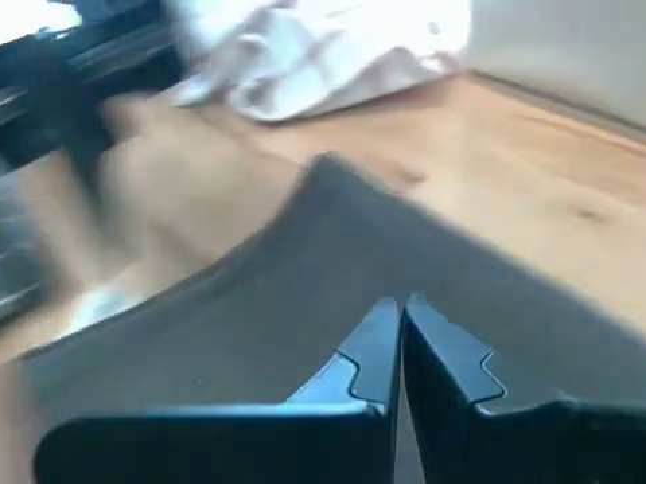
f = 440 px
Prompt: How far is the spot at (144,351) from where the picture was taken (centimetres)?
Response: In this image, the depth of the spot at (144,351) is roughly 22.5 cm.

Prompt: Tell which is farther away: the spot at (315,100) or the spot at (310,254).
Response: Of the spot at (315,100) and the spot at (310,254), the one sitting further away is the spot at (315,100).

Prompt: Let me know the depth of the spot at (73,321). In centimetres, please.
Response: The spot at (73,321) lies at roughly 25.1 cm from the camera.

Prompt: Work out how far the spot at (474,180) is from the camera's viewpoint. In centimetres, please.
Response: From the lens, the spot at (474,180) is about 25.9 cm away.

